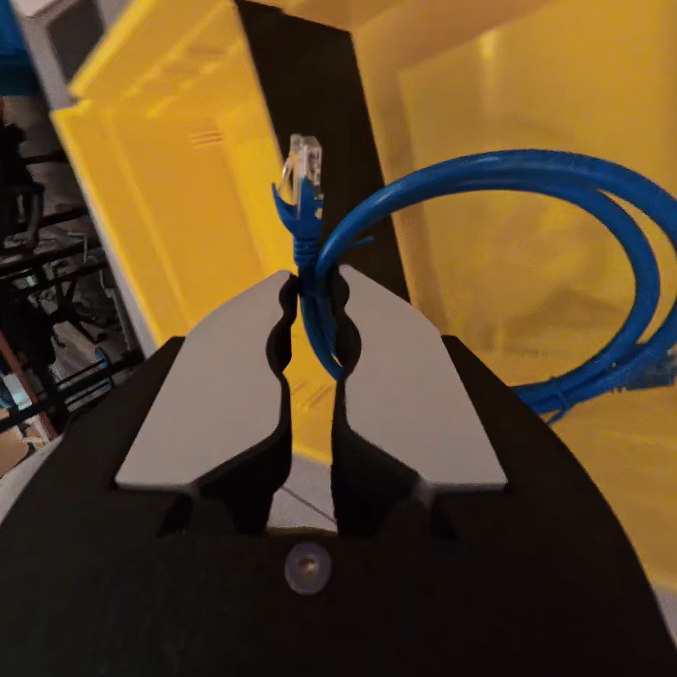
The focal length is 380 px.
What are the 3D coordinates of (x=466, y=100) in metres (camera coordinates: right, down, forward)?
(0.058, -0.110, 0.169)

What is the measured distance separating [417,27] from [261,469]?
0.198m

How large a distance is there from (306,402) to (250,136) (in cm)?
18.5

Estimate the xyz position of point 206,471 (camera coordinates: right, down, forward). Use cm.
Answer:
(-2.3, 2.2, 6.5)

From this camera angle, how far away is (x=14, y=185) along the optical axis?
1.173 m

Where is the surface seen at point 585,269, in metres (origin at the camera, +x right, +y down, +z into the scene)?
(0.111, -0.032, 0.180)

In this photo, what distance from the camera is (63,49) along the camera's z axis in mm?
338

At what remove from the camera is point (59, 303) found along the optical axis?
2.488 meters

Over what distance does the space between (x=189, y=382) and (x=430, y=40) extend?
0.603 feet

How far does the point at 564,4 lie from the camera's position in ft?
0.450

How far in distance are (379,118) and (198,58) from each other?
95mm

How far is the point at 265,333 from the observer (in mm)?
95

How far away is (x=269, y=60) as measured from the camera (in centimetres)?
14.2

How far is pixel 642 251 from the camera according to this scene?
0.106m

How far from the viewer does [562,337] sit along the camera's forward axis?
201 mm

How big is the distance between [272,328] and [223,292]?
0.229 m

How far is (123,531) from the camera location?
5.7 centimetres
